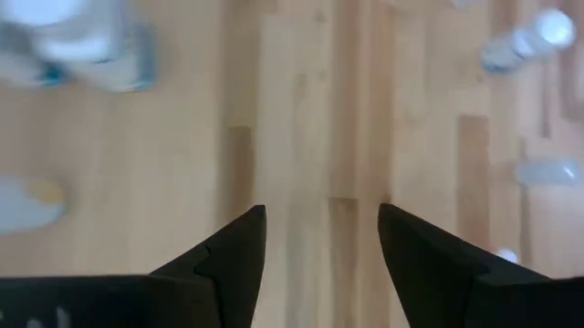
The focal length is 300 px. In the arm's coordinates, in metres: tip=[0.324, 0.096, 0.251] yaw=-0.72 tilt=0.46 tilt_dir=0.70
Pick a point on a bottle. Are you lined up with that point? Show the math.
Bottle: pixel (540, 39)
Spot straight below the gripper: (289, 204)
Gap right in the image ~ 0.273 m
Gap up in the image ~ 0.178 m
Image right, in the arm's axes = (cos(yaw), sin(yaw)) = (cos(-0.72), sin(-0.72)) = (0.752, -0.659)
Image up, in the arm's axes = (-sin(yaw), cos(yaw)) = (0.659, 0.752)
Move = gap right * image right + gap up * image up = 0.273 * (0.752, -0.659) + 0.178 * (0.659, 0.752) = (0.323, -0.046) m
Goal = tip + move = (0.324, 0.096) + (0.323, -0.046) = (0.647, 0.050) m
Length of the move = sqrt(0.323**2 + (-0.046)**2) = 0.326 m
Lined up (within 0.02 m)? 0.326 >= 0.02, so no
